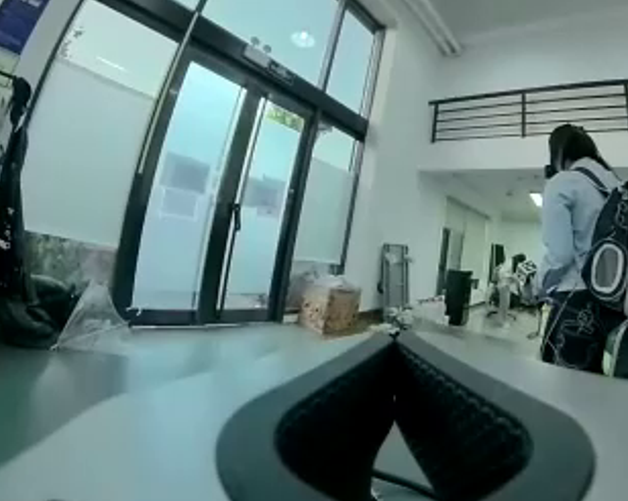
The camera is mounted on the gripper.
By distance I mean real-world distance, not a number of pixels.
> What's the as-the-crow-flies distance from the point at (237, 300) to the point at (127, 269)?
roughly 1.13m
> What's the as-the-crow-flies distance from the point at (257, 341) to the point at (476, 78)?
roughly 5.27m
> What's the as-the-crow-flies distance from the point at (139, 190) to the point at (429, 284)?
roughly 4.82m
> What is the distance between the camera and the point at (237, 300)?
roughly 3.29m
